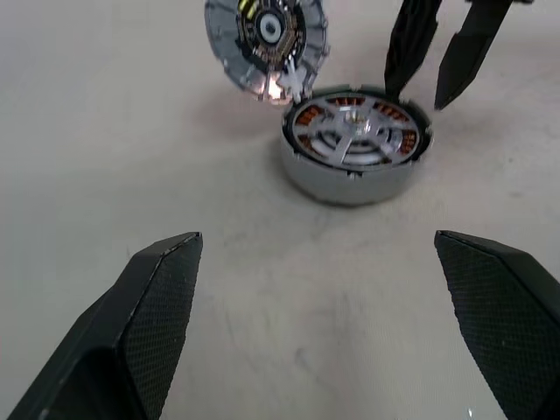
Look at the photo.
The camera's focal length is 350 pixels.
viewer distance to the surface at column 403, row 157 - 200 millimetres.
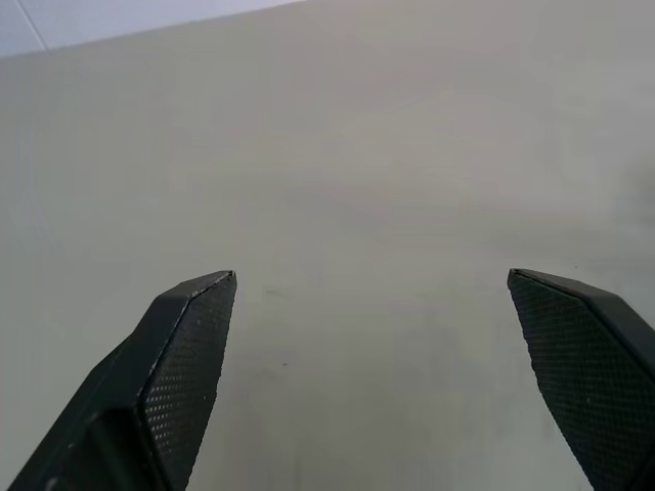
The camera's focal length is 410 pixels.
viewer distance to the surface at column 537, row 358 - 89 millimetres.
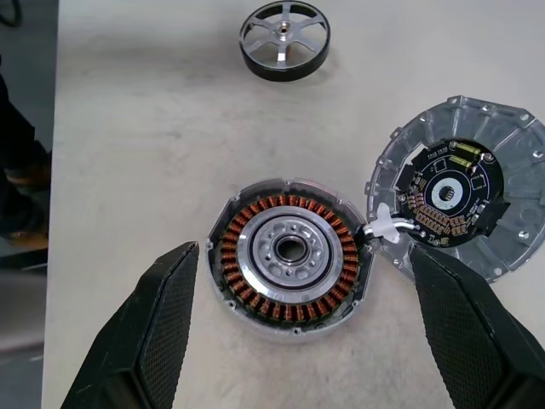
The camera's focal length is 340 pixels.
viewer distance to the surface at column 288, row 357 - 177 millimetres.
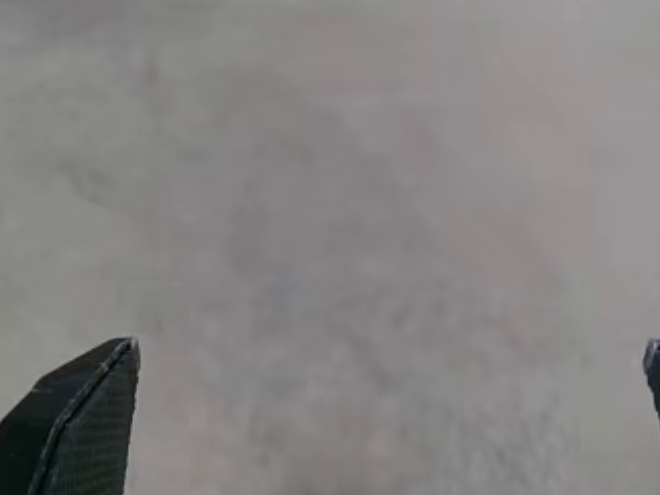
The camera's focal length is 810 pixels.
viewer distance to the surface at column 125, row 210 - 204 millimetres.
